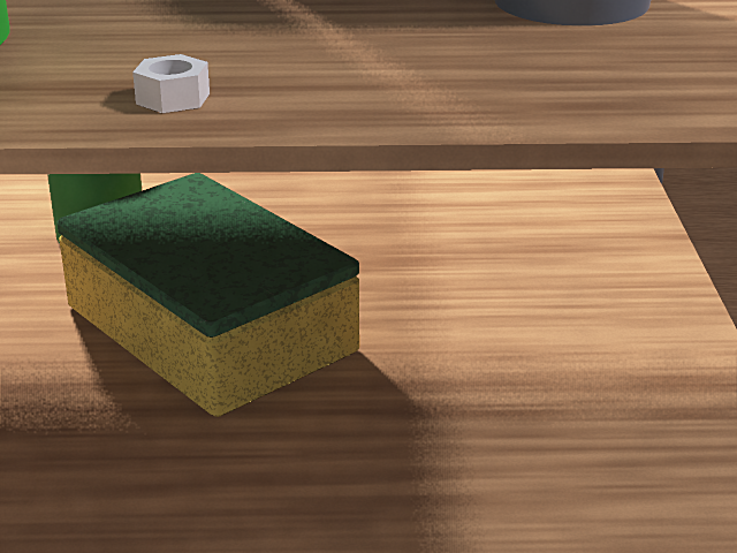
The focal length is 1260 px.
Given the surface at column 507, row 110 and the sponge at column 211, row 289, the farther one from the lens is the sponge at column 211, row 289.
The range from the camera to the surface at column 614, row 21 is 35.9 centimeters.
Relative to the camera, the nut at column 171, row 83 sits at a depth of 29.7 centimeters.
